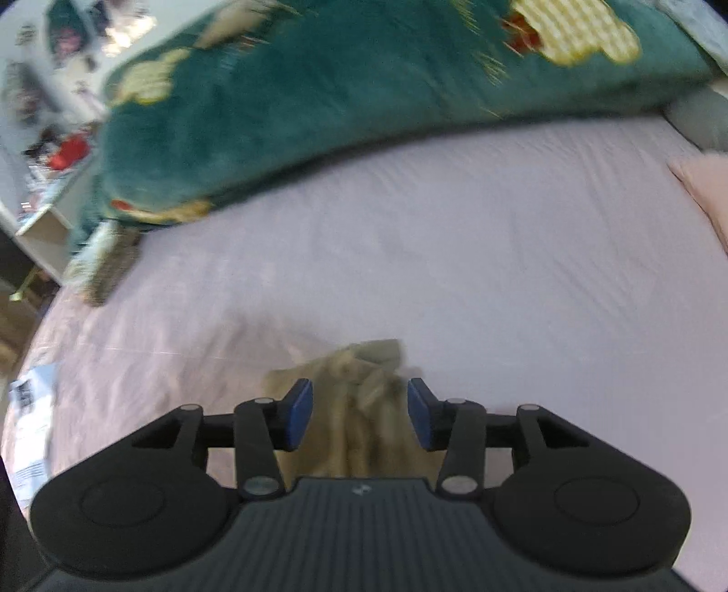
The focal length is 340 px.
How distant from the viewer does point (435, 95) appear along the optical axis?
0.404 meters

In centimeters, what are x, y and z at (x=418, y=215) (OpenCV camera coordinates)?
(5.9, -11.9, 39.3)

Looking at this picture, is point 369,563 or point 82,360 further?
point 82,360

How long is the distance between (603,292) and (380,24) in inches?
17.47

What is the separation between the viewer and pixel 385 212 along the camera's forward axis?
41.1cm

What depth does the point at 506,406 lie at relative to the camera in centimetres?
25.6

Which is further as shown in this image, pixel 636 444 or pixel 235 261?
pixel 235 261

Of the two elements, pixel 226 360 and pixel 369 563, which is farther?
pixel 226 360

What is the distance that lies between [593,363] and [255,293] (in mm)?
382

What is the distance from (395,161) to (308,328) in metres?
0.280

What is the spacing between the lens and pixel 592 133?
0.404 m

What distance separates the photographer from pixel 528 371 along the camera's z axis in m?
0.265

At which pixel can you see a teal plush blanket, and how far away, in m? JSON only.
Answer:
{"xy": [318, 99], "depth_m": 0.403}

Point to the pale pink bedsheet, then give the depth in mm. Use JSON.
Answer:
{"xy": [455, 237], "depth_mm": 362}

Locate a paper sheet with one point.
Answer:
(29, 423)

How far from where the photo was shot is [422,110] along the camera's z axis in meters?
0.421

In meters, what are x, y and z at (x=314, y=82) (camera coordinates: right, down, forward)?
(-0.076, -0.323, 0.390)

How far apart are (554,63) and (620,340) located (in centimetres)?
41.1

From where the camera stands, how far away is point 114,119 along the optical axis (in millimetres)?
442

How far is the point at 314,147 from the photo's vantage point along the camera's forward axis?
0.452 meters
